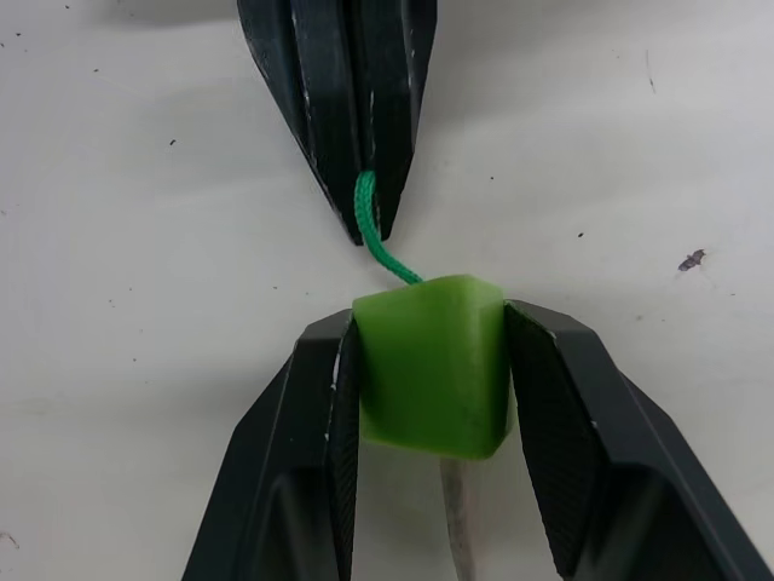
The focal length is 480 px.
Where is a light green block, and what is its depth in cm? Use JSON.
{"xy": [431, 362], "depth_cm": 8.1}
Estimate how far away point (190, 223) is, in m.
0.105
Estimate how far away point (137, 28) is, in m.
0.114
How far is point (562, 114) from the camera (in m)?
0.108
